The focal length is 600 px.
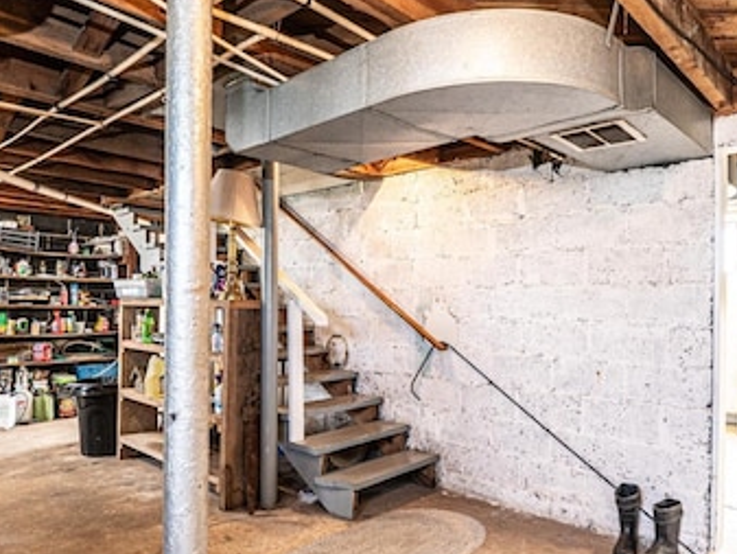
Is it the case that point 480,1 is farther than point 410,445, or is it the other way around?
point 410,445

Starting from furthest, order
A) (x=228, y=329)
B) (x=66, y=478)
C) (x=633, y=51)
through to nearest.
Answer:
(x=66, y=478)
(x=228, y=329)
(x=633, y=51)

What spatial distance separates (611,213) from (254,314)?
220cm

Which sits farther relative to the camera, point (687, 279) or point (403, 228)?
point (403, 228)

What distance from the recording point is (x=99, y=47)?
2667mm

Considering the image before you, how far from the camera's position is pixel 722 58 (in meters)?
2.82

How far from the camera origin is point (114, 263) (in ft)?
24.5

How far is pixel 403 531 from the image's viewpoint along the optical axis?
10.7 ft

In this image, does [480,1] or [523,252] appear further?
[523,252]

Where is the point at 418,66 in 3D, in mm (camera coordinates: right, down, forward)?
(177, -723, 2122)

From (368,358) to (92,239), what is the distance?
4.57 metres

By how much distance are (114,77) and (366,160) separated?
4.19 ft

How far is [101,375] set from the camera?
22.3 feet

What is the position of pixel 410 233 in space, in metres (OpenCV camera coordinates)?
(0.30, -0.31, 4.36)

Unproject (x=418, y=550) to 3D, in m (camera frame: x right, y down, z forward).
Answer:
(0.26, 1.41, 3.01)

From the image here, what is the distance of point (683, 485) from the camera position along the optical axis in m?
2.98

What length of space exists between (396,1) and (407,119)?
47cm

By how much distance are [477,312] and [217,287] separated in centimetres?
196

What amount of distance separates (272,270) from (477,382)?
1.51 meters

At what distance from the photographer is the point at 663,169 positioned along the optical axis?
316 cm

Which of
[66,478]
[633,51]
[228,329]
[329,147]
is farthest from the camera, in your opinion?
[66,478]

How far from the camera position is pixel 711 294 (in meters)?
2.95

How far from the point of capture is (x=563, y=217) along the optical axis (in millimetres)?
3548
